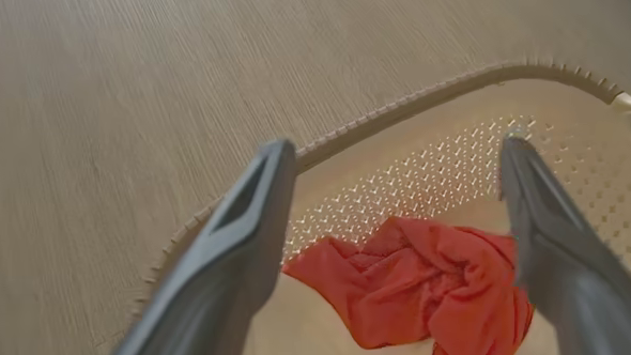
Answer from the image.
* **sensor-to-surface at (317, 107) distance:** 19.4 inches
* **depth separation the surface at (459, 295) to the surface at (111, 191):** 6.2 inches
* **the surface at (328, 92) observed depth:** 19.6 inches
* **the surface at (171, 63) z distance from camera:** 21.6 inches
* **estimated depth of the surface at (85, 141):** 21.0 inches
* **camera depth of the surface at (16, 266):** 19.5 inches
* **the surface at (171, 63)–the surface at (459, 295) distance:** 14.4 inches
